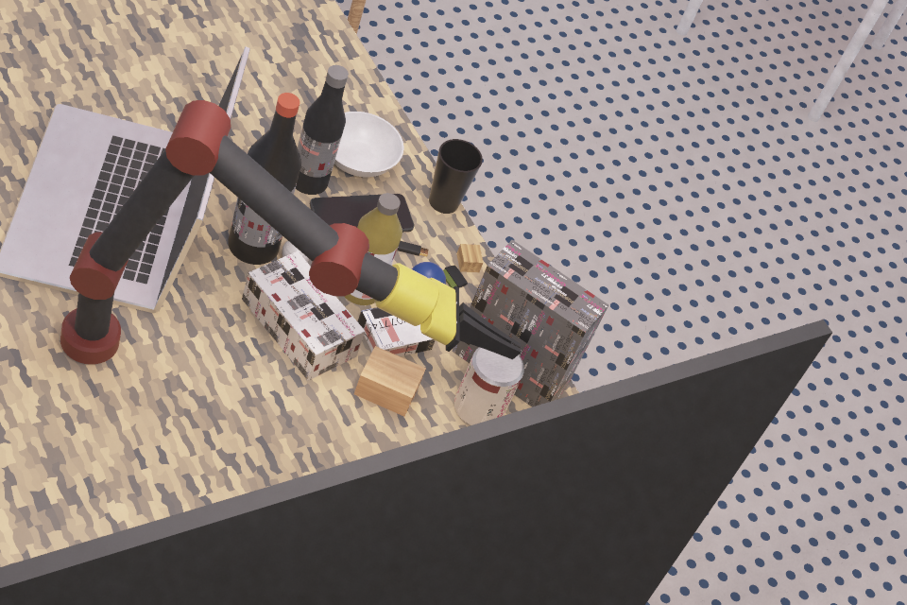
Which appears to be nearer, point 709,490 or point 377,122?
point 709,490

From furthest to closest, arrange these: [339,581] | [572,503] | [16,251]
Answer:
[16,251] → [572,503] → [339,581]

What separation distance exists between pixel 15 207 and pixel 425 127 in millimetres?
1389

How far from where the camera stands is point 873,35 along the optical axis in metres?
4.266

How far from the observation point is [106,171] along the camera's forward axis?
2.481 metres

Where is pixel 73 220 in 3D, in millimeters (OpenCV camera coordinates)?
(-543, -117, 2409)

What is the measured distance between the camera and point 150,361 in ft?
7.564

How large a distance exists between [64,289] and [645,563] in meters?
0.886

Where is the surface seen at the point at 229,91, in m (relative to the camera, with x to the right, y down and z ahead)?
(-0.321, -0.302, 2.409)

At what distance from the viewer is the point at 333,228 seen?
79.78 inches

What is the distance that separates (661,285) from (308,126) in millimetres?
1268

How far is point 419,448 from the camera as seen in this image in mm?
1712

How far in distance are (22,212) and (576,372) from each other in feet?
4.255

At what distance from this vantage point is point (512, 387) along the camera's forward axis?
7.563 ft

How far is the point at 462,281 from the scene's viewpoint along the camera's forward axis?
2.528m

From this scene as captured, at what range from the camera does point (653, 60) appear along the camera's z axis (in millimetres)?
3988
